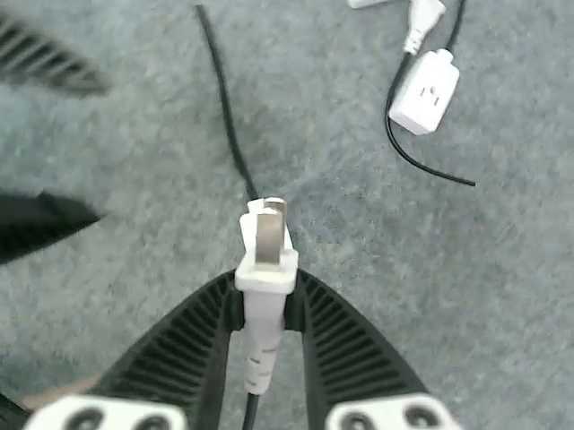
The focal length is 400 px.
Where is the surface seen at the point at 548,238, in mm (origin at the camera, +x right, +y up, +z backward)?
(205, -19, -329)

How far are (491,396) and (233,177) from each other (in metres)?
0.271

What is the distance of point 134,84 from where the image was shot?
0.258 metres

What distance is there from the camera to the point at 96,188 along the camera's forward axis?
258 millimetres

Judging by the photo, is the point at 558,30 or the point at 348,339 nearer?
the point at 348,339

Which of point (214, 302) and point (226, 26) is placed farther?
point (226, 26)

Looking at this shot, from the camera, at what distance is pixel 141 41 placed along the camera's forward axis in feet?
0.842

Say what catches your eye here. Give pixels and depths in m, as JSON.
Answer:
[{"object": "white plug", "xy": [265, 258], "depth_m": 0.109}]

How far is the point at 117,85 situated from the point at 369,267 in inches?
8.28

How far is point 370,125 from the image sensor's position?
291mm

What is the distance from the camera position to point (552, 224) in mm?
329

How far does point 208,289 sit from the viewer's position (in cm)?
11.4

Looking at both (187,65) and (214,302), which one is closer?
(214,302)

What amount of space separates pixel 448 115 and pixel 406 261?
114 mm

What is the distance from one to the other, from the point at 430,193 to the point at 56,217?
0.252 meters

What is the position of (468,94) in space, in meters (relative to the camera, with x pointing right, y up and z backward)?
(0.130, 0.091, -0.305)

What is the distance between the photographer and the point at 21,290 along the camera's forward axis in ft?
0.833

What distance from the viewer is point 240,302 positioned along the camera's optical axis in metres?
0.114
